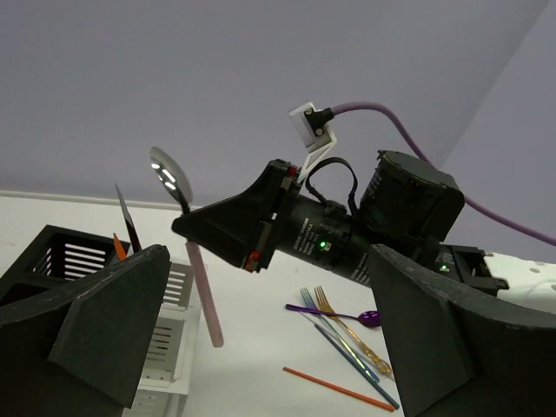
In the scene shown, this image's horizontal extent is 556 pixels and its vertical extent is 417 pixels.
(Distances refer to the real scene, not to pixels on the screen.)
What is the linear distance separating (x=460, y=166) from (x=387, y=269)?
3.231ft

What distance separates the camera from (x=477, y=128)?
3.035ft

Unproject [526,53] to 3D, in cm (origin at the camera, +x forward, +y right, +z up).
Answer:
(81.4, 59.6, 38.7)

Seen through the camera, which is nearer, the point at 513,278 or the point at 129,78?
the point at 513,278

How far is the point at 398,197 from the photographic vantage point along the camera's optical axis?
26.0 centimetres

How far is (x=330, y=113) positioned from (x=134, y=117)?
1.683 feet

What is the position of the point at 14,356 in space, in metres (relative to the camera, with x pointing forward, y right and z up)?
(0.063, -0.050, -0.027)

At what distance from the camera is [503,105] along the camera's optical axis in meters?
0.863

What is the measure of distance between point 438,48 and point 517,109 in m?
0.264

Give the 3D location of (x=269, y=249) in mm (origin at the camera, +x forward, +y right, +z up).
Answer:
(294, -9, -31)

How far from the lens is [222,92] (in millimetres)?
683

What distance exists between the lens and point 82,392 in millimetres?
85

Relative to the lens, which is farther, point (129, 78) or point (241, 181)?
point (241, 181)

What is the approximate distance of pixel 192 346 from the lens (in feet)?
1.208

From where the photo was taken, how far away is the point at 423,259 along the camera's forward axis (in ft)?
0.904

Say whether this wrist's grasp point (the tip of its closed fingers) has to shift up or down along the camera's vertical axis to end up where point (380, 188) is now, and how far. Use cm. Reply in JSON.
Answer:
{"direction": "up", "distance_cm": 3.5}

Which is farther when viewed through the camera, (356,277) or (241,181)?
(241,181)

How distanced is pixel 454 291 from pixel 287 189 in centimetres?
19.9

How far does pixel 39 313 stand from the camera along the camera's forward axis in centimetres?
7.4

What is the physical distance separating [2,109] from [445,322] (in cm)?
74.6

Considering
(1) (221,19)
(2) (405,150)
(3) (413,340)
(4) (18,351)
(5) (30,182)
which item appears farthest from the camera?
(2) (405,150)

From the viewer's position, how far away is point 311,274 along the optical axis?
0.741 metres

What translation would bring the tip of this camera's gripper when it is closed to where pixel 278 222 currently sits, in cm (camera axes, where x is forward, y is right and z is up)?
(13.7, 0.4, 0.8)

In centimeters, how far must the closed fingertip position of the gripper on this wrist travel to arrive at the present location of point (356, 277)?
17.0

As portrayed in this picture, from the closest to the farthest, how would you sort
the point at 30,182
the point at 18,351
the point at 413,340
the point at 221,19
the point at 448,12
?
the point at 18,351, the point at 413,340, the point at 221,19, the point at 30,182, the point at 448,12

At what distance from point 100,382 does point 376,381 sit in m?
0.571

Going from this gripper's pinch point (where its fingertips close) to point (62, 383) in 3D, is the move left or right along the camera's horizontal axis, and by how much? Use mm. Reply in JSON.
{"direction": "left", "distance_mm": 44}
